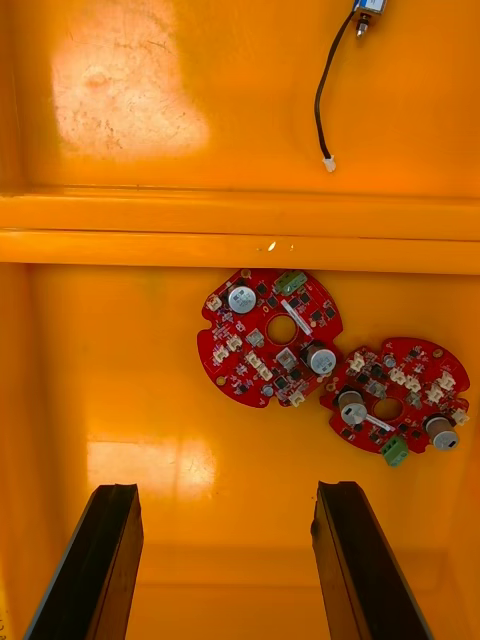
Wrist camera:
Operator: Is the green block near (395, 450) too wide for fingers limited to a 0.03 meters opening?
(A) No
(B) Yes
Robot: A
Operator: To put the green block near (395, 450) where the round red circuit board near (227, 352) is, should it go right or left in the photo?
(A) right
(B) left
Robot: B
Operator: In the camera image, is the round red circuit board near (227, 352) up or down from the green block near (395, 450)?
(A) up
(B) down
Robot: A
